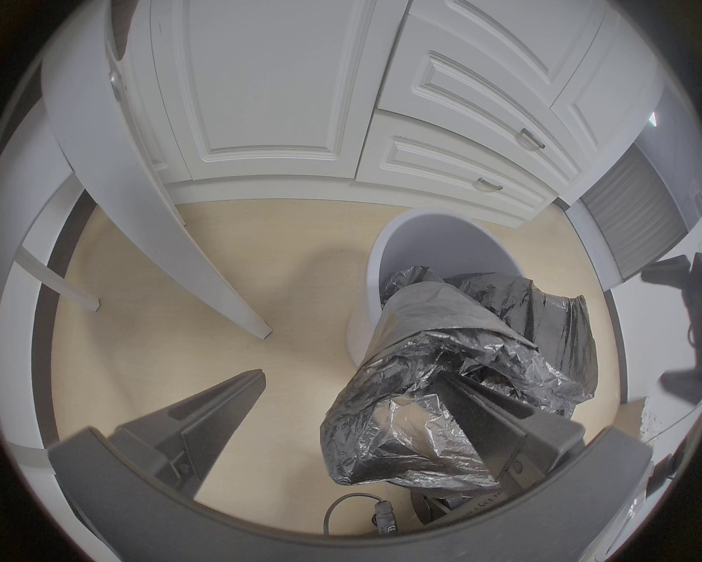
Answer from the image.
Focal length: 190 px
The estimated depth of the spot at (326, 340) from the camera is 351 mm.
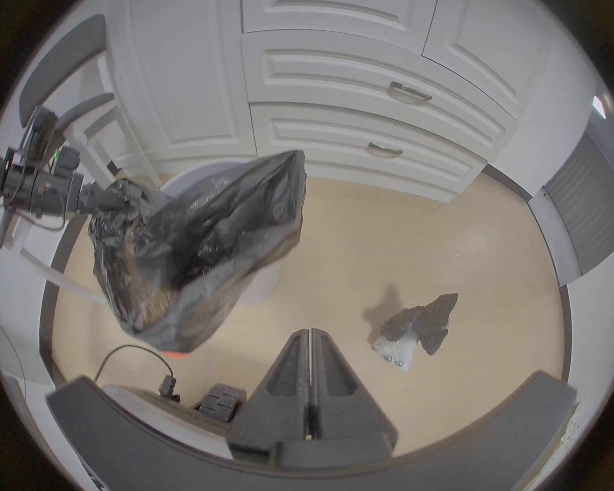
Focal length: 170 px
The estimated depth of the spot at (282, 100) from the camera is 331 mm.
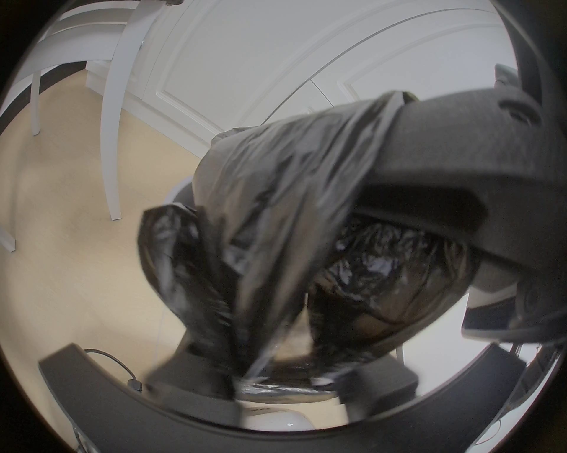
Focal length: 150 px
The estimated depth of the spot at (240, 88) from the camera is 334 mm.
